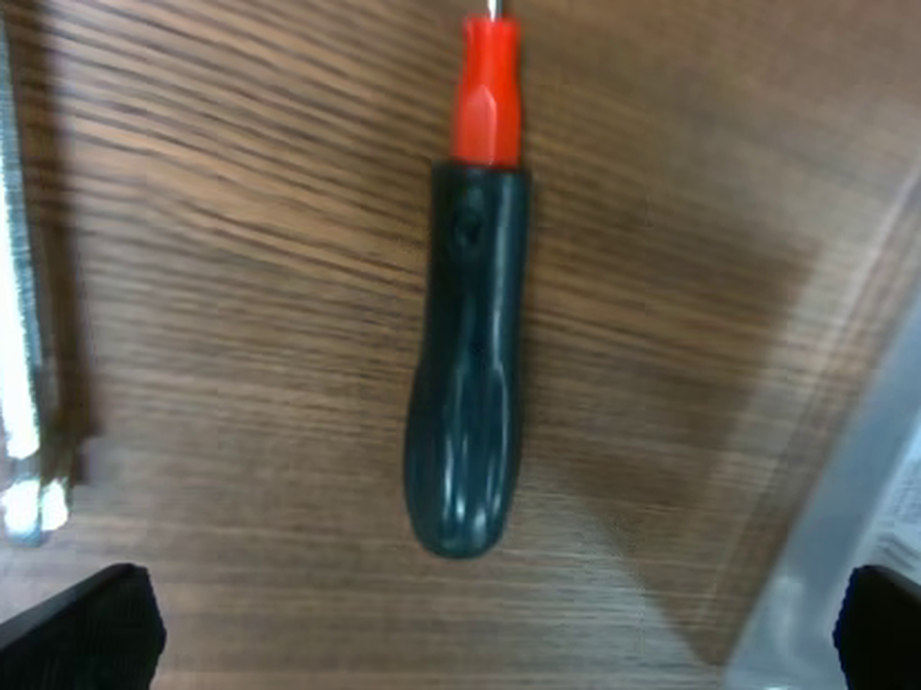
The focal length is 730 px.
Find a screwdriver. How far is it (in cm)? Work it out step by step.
Pixel: (466, 401)
Edges: (458, 557), (480, 17)
Size in pixels = sqrt((480 - 458)**2 + (557 - 17)**2) = 540 px
Physical size ~ 9.8 cm
Depth = focal length * physical size / size in pixels = 730 * 9.8 / 540 = 13.2 cm
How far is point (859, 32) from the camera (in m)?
0.151
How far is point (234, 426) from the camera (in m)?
0.139
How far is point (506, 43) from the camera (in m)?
0.121
